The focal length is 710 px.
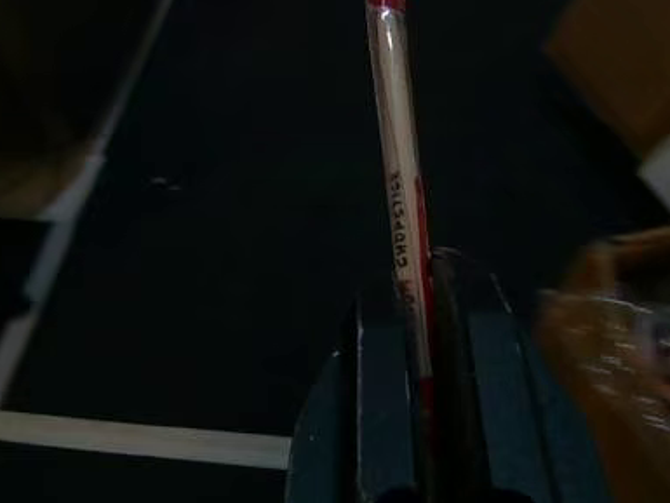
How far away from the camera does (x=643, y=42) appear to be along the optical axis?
34.99 inches

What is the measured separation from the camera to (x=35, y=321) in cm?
91.9

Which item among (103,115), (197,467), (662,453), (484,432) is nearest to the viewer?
(484,432)

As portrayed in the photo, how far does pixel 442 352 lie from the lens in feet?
0.280

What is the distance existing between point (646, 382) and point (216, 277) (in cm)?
58.9

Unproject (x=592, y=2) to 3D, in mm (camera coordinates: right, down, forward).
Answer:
(362, -349, 957)

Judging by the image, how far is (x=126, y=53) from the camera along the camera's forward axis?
115.4 centimetres

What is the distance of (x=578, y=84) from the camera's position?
990 mm

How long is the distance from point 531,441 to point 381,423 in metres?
0.015

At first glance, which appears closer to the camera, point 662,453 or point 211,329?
point 662,453

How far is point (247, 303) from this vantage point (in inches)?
35.98

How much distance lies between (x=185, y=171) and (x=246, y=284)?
0.223 m

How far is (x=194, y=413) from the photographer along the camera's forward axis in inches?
32.99

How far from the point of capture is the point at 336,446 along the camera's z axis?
7.5 centimetres

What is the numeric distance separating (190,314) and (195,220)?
148 mm

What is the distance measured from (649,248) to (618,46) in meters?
0.491

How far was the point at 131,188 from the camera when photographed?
103.2 cm

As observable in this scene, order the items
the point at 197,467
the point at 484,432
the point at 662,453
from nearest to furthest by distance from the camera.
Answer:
the point at 484,432 → the point at 662,453 → the point at 197,467

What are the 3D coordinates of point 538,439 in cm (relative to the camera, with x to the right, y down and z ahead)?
(2.0, 1.9, 7.2)

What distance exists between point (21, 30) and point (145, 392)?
46.4 cm

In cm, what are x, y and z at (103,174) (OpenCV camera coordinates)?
(-33.9, -11.4, 105.1)

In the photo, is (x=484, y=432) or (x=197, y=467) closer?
(x=484, y=432)
